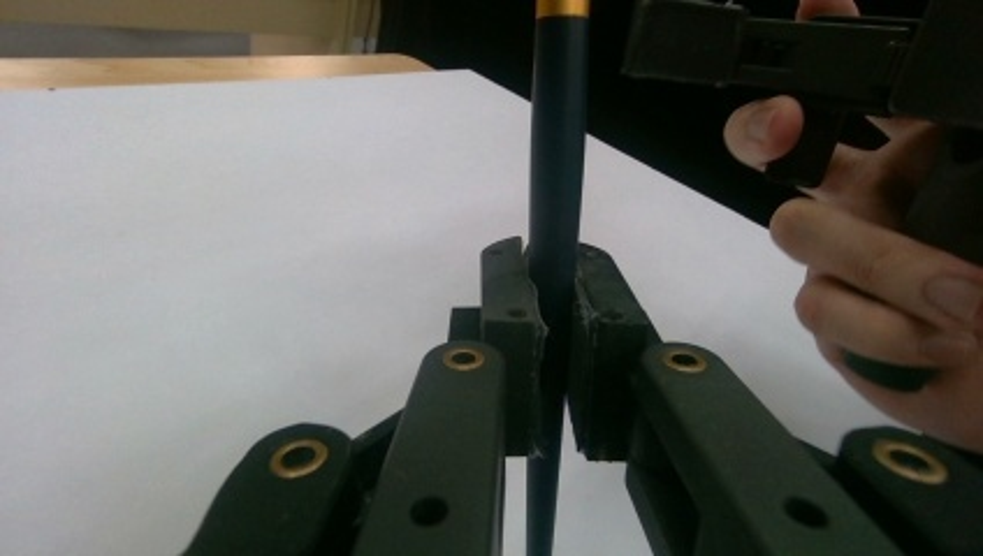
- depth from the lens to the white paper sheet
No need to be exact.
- 9 inches
